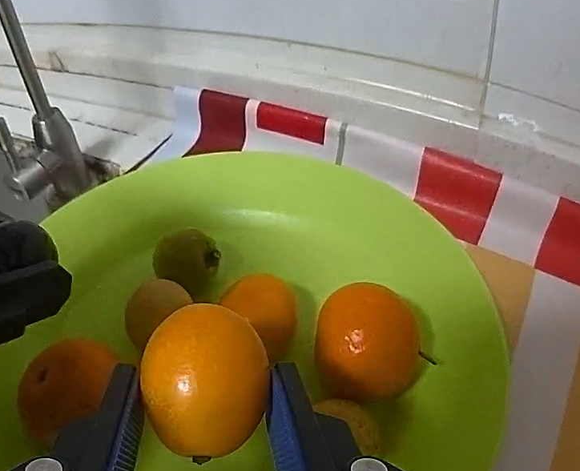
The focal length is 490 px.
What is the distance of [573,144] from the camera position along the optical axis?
21.5 centimetres

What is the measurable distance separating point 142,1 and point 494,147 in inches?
9.01

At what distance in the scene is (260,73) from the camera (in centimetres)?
27.1

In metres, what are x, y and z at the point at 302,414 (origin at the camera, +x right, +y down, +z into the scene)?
(0.003, 0.037, 0.098)

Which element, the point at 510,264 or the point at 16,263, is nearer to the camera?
the point at 16,263

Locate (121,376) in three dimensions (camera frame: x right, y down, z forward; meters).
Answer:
(-0.039, 0.033, 0.109)

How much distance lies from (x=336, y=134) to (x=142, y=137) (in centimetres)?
13.1

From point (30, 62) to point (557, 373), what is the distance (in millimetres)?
297

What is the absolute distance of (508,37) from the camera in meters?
0.202

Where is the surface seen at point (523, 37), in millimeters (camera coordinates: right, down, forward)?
(111, -90, 198)

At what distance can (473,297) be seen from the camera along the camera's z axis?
18.4cm

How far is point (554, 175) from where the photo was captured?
0.218 meters

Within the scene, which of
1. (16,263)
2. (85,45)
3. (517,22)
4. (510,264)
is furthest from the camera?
(85,45)

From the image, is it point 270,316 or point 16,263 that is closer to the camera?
point 16,263

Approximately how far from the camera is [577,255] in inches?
8.50

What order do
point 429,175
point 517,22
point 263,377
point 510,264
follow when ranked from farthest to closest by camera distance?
1. point 429,175
2. point 510,264
3. point 517,22
4. point 263,377

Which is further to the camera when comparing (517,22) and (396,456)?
(517,22)

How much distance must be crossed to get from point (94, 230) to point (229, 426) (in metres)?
0.153

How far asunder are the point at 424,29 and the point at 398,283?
123 millimetres

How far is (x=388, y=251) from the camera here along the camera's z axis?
8.26 inches

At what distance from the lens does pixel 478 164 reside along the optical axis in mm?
235

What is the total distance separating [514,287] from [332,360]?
0.110 metres

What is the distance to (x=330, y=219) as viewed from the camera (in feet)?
0.742
